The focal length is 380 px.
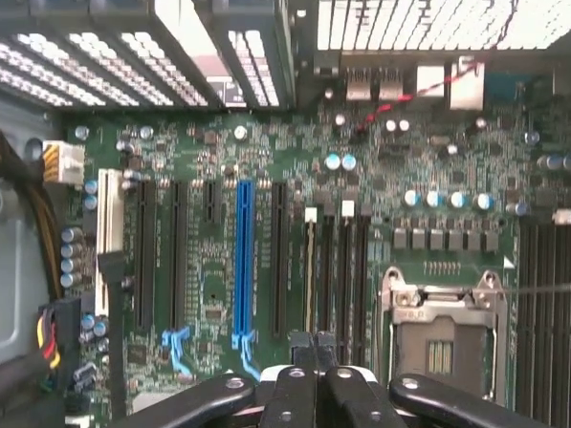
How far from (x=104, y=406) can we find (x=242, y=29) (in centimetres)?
23.3

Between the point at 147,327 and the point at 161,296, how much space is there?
0.019m

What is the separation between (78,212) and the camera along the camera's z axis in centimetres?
23.6

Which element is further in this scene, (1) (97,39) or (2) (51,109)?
(2) (51,109)

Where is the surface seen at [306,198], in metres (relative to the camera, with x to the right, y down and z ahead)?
(0.013, -0.009, 0.225)

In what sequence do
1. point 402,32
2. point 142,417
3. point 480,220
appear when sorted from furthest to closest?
point 480,220
point 402,32
point 142,417

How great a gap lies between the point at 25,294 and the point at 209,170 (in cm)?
12.7

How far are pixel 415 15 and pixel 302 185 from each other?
0.105 m

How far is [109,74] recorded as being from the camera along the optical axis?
177mm

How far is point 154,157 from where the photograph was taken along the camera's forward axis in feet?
0.765

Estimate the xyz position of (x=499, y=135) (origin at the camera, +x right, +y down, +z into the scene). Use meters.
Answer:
(0.126, -0.046, 0.218)

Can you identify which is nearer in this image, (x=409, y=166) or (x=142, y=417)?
(x=142, y=417)

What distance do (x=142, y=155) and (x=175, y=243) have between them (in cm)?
5.9

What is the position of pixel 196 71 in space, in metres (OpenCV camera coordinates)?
(-0.040, -0.065, 0.171)

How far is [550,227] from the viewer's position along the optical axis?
210 millimetres

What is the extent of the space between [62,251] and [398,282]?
202 mm

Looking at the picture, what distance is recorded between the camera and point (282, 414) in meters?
0.082

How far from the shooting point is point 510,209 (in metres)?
0.215

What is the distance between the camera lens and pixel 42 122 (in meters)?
0.226

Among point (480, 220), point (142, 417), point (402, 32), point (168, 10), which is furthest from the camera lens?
point (480, 220)

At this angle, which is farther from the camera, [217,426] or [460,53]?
[460,53]

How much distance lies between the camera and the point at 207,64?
16.6 cm

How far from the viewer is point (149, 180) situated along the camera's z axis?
226 mm
